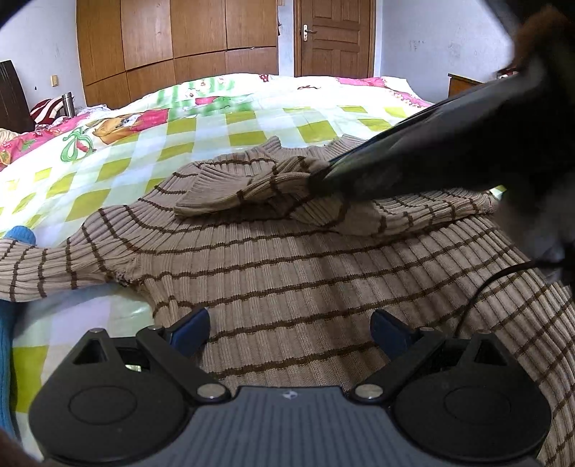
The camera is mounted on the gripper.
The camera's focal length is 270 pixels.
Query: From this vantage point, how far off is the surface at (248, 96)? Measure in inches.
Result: 19.8
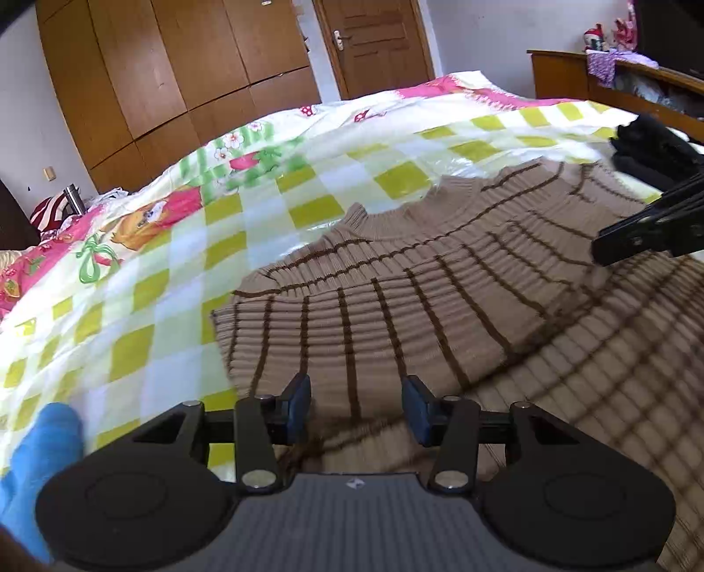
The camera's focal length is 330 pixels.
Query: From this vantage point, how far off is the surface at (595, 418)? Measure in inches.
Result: 5.2
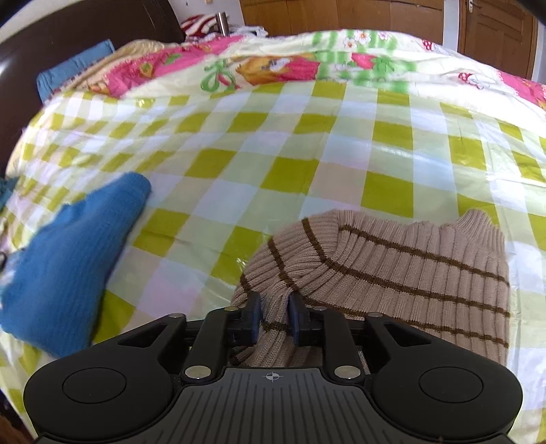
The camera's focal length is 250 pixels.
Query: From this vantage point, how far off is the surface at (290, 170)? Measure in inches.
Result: 11.3
